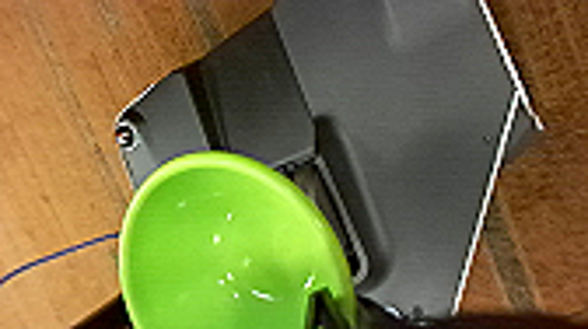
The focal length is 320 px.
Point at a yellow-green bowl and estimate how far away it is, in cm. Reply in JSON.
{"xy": [232, 246], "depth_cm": 15.8}
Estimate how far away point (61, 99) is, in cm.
112.4
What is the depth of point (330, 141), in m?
0.414
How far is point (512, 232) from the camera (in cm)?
63.6
